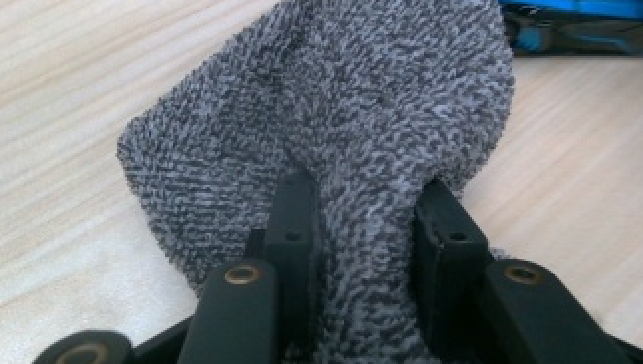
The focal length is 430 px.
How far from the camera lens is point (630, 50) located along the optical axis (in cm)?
16.8

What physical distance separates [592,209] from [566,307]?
0.359ft

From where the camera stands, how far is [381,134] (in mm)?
81

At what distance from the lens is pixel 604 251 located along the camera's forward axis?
5.83 inches

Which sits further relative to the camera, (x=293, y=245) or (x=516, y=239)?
(x=516, y=239)

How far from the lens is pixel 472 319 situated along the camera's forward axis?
7.0 cm

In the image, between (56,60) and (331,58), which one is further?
(56,60)

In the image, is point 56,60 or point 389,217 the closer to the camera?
point 389,217

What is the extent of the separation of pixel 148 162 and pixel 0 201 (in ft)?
0.246

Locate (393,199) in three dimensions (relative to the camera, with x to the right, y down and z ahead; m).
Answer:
(0.012, 0.003, 0.076)

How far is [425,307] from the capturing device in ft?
0.237

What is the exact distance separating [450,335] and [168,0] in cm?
15.1

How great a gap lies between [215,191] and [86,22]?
0.354 ft

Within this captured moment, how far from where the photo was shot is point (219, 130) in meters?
0.092

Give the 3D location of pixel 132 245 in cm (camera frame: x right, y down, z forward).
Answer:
(-5.8, 2.0, 13.2)

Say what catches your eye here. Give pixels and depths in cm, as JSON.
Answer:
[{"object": "bunched grey terry cloth", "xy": [341, 98], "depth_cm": 8.6}]

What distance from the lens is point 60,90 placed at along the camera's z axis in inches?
5.69

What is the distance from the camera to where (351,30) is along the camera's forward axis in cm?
9.0
